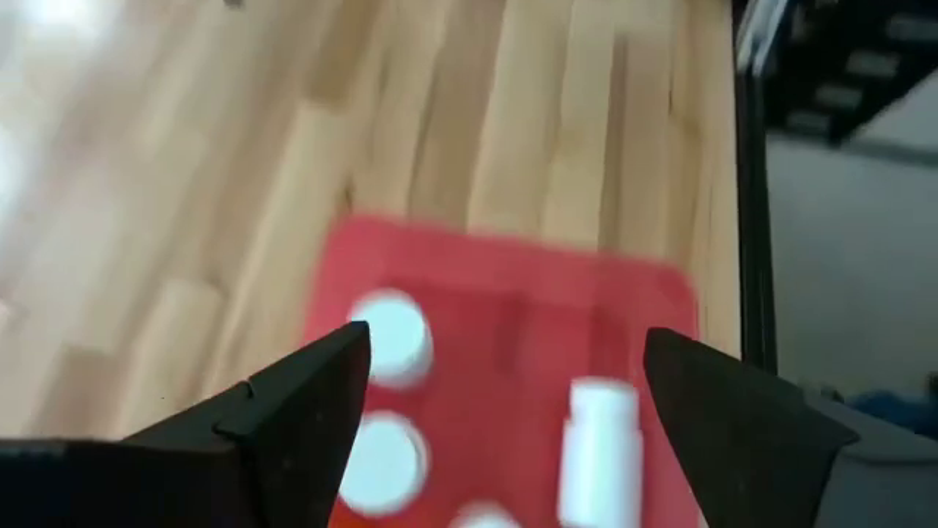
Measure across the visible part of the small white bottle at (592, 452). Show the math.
Actual size ~ 3.9 cm
Endpoints: (563, 451), (642, 454)
Size in the image = sqrt((642 - 563)**2 + (454 - 451)**2) = 79 px
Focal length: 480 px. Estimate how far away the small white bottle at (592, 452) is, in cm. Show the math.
Distance from the camera = focal length * actual size / size in the image = 480 * 3.9 / 79 = 23.7 cm
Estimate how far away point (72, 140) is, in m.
0.324
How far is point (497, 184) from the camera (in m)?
0.327
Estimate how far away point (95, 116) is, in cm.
33.1
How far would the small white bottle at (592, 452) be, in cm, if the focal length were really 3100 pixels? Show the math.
Distance from the camera = focal length * actual size / size in the image = 3100 * 3.9 / 79 = 153.0 cm
